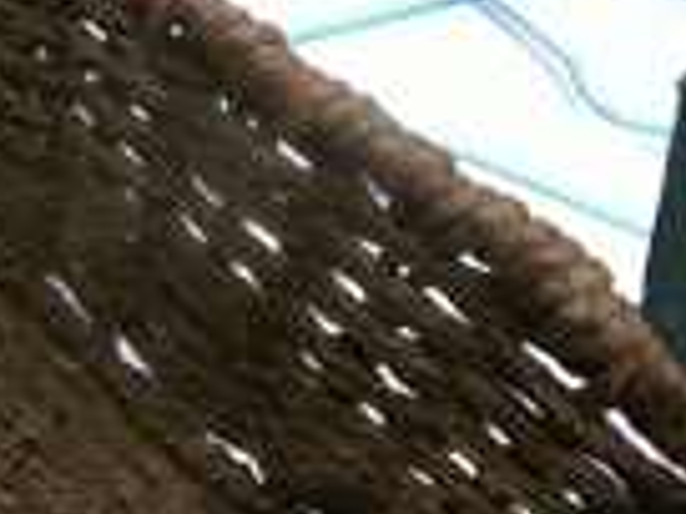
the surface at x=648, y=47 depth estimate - 33.5 cm
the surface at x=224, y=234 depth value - 17.1 cm
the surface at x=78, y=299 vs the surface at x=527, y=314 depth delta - 9.0 cm
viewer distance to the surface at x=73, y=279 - 22.4 cm
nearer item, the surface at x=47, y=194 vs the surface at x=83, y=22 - the surface at x=83, y=22
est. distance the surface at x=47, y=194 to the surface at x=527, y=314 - 10.5 cm
